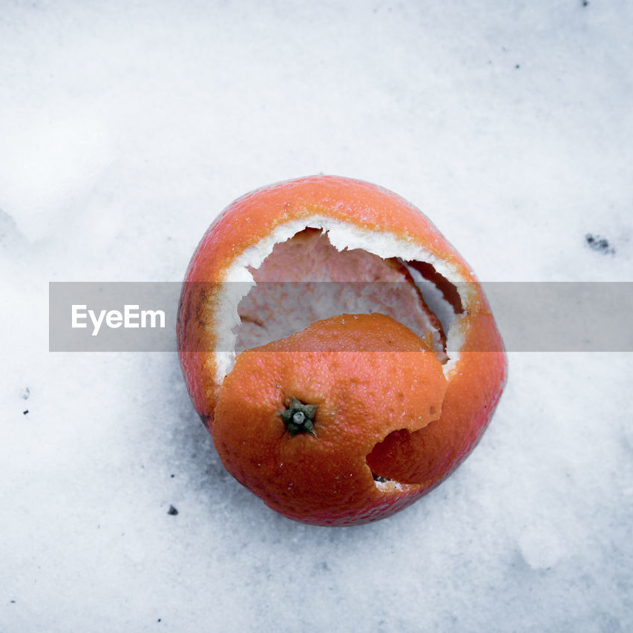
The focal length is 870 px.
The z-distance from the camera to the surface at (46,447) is 205 millimetres.
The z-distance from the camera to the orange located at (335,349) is 155 millimetres.
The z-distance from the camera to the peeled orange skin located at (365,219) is 163 millimetres.
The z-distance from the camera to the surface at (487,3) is 215 millimetres.
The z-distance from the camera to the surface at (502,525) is 206 millimetres.
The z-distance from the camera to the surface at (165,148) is 213 millimetres.
